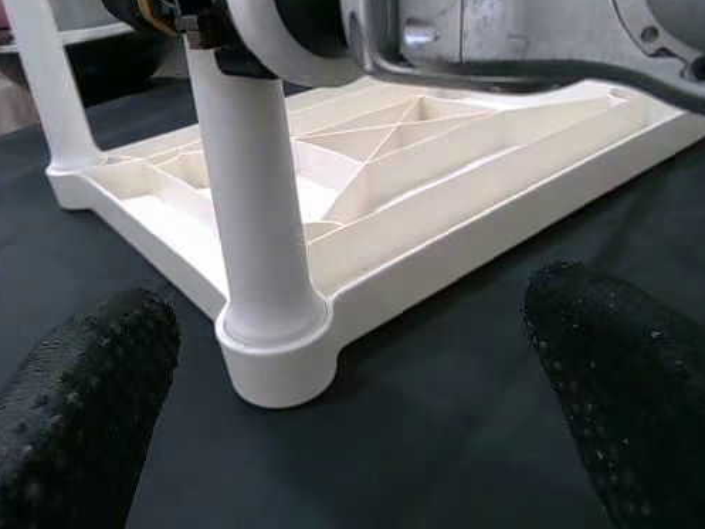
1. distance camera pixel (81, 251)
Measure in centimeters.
40.3 centimeters
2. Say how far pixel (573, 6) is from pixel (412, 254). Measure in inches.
7.1 inches
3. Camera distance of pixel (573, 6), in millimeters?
116 millimeters
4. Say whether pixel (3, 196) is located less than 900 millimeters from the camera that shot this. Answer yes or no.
yes
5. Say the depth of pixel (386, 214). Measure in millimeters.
328 millimeters
